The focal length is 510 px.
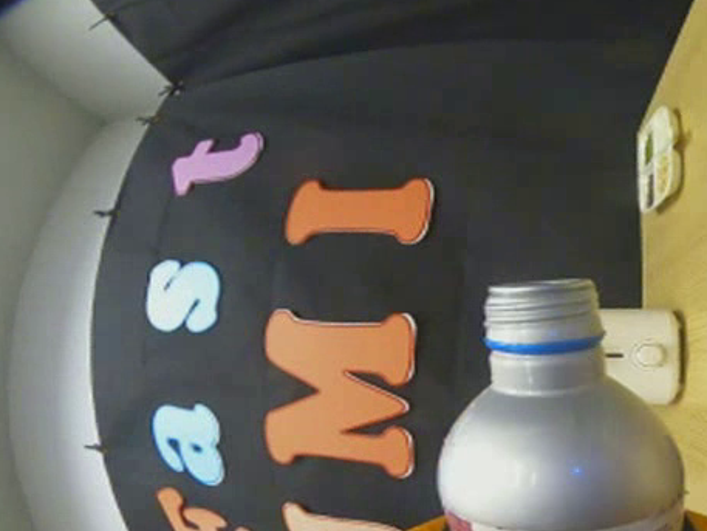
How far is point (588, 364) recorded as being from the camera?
0.320 ft

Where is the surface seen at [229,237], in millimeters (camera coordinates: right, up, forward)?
(-221, 60, 876)

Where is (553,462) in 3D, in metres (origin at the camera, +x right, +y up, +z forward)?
(0.038, -0.045, 0.088)

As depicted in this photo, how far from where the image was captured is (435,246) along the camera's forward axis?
2.380 feet

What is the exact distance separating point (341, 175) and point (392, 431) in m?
0.45

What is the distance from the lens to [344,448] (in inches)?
28.76

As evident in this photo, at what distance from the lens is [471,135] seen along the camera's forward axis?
0.74 metres

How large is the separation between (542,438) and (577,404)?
0.01m

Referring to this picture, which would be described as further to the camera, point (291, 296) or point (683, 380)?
point (291, 296)

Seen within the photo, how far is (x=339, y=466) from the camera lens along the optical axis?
2.399ft

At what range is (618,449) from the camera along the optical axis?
0.09 m

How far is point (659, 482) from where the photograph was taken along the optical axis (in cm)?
8.3

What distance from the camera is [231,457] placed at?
0.81 metres

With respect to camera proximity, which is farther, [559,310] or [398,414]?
[398,414]

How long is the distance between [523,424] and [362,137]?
2.515 feet

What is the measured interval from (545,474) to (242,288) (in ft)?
2.60

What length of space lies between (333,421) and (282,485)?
0.549 feet

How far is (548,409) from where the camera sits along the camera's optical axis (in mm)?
96

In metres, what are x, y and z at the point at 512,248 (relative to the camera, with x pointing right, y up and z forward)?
(0.220, 0.029, 0.683)

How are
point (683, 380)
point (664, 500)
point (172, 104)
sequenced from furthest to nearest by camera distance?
point (172, 104) > point (683, 380) > point (664, 500)

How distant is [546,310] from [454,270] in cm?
61.9

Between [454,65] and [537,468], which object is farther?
[454,65]

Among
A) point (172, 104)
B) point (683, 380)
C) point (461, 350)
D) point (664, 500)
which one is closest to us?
point (664, 500)
